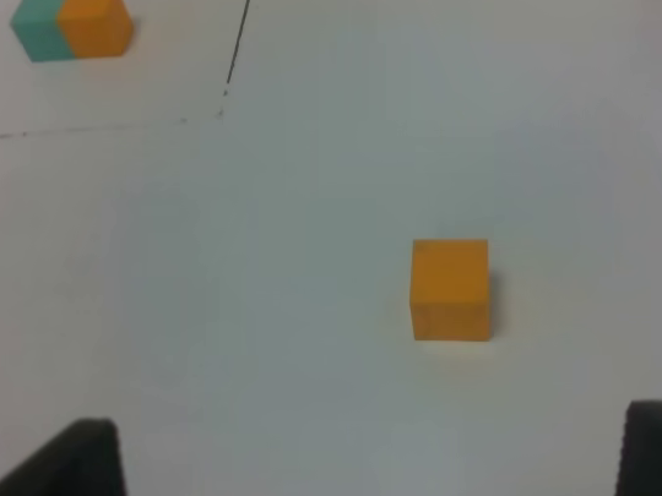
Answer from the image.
The surface at (x=174, y=266) — depth?
It's roughly 459 millimetres from the lens.
how far away is the surface at (x=174, y=266) from the surface at (x=19, y=91)
They're about 243 millimetres apart.
Distance of the surface at (x=21, y=119) relative to the surface at (x=508, y=387)?
approx 413 millimetres
